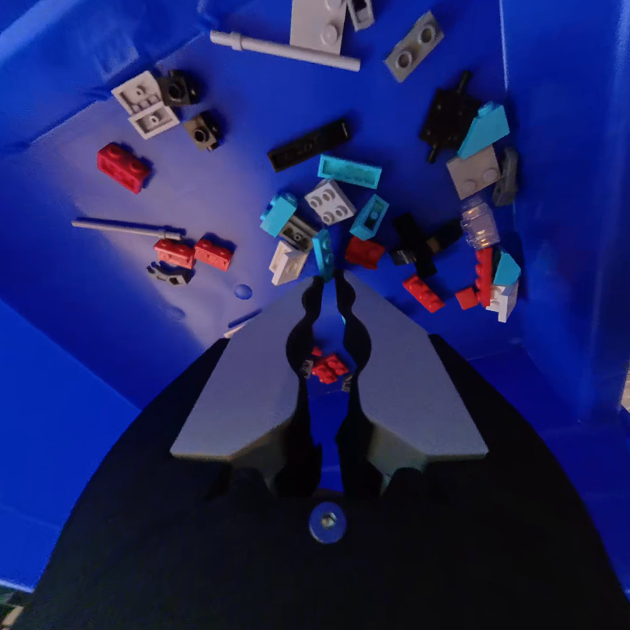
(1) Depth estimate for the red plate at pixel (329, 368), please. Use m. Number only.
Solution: 0.188
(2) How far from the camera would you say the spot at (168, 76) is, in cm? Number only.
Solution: 10.3
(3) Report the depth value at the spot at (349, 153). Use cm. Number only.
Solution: 12.1
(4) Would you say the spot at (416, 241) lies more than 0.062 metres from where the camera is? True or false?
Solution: True.
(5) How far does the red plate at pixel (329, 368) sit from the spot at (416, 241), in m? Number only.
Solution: 0.091
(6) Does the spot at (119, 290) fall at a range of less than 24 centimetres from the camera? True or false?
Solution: True.
